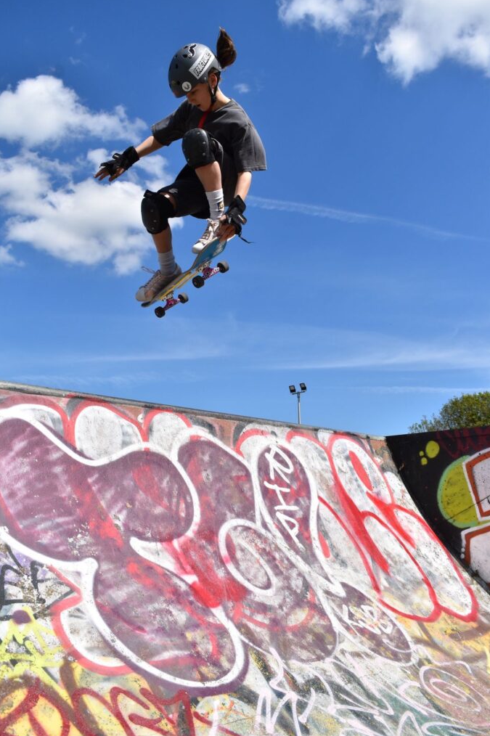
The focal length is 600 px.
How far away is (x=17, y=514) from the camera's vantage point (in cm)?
338

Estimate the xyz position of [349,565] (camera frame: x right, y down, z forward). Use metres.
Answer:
(0.90, 1.70, 5.12)

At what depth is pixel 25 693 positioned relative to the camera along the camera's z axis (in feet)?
8.68

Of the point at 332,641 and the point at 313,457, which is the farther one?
the point at 313,457

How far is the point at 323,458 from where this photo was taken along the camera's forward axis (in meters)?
6.04

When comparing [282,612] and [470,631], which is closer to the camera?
[282,612]

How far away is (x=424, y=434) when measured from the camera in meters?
7.35

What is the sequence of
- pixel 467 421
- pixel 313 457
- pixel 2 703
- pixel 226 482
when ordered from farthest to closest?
pixel 467 421 → pixel 313 457 → pixel 226 482 → pixel 2 703

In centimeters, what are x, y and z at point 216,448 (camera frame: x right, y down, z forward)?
(-23, 67, 491)

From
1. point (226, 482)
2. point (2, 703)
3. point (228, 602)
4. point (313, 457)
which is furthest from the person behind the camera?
point (313, 457)

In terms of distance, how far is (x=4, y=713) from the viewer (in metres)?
2.54

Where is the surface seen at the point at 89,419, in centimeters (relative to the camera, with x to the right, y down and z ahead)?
(-108, 36, 417)

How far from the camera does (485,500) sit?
6.82 metres

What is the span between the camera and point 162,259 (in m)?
5.63

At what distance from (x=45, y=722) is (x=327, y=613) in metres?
2.33

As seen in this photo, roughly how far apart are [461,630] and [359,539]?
1.16 meters

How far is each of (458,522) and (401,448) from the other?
1.08 m

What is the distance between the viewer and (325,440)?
20.6 feet

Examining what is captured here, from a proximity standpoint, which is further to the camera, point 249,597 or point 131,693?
point 249,597

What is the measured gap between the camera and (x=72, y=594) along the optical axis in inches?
126

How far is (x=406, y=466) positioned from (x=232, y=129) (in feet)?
14.7

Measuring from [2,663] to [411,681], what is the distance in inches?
112

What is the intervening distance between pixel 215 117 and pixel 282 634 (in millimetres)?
4085
